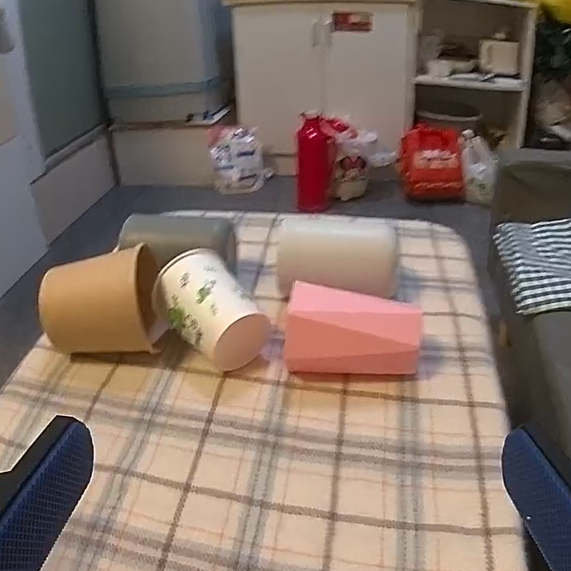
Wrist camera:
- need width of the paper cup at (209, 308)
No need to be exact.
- ~6 cm
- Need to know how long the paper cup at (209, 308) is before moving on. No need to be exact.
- ~10 cm
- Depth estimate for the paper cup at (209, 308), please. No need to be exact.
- ~36 cm
